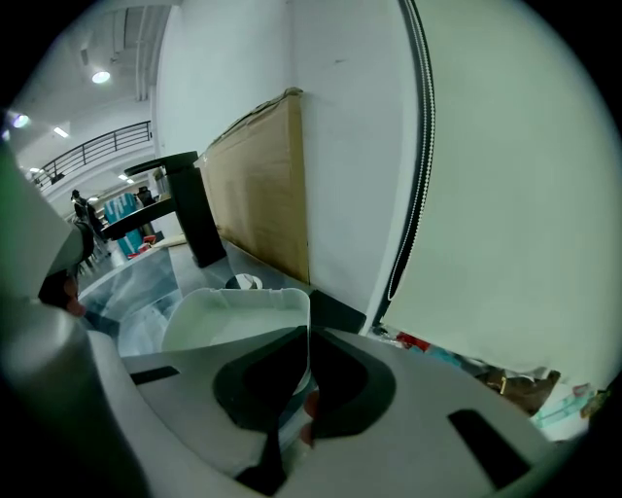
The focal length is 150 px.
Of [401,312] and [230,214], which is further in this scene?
[401,312]

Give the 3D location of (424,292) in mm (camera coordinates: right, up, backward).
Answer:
(274, -102, -295)

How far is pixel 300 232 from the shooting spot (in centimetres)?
17.0

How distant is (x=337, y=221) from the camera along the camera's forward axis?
139mm

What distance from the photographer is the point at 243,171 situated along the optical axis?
7.49 inches

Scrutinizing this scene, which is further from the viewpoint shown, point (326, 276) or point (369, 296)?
point (326, 276)

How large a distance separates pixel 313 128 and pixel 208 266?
0.24m

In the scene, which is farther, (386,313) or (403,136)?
(386,313)

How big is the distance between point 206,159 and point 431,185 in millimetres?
484

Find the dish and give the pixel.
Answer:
[227, 327]

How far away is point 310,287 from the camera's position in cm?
17.2

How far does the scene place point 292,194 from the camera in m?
0.15

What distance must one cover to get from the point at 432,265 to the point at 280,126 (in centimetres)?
36.2

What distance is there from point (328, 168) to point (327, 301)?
132mm

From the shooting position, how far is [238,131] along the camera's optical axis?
0.16 meters

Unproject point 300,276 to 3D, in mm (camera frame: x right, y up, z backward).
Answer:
(-14, -37, -201)

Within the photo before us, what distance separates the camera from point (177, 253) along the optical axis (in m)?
0.26

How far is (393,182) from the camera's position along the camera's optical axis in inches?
3.73
